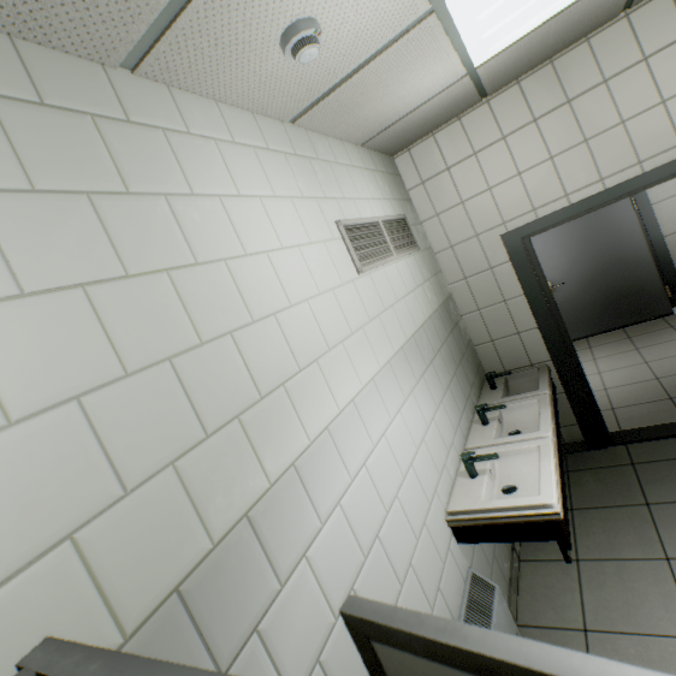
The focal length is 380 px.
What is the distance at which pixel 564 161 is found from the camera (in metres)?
3.04

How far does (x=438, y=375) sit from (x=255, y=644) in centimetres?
203

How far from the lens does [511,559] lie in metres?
2.78

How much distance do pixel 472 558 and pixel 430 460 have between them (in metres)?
0.63

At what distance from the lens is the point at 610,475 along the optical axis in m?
3.24

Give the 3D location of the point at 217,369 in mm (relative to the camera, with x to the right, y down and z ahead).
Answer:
(-376, 97, 1211)

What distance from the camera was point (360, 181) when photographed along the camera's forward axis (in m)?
2.72

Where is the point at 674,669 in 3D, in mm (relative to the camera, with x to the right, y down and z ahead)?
(1626, 1596, 1914)

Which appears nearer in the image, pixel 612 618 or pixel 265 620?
pixel 265 620

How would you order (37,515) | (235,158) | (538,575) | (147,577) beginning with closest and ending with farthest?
(37,515), (147,577), (235,158), (538,575)

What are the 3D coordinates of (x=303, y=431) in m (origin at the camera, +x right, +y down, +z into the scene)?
(-0.13, 0.34, 1.45)

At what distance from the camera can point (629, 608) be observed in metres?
2.25

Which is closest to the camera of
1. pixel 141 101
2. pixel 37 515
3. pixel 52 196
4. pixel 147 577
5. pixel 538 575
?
pixel 37 515

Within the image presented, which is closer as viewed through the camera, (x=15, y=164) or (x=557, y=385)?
(x=15, y=164)

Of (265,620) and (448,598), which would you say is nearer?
(265,620)

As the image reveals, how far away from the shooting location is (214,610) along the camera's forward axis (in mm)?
991

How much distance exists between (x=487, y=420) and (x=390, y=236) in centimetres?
154

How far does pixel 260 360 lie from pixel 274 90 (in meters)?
1.27

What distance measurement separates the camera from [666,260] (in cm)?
540

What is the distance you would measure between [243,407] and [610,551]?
2.80 metres

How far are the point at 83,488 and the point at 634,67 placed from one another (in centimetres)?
399

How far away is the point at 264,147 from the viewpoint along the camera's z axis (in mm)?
1820

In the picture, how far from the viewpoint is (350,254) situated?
220cm
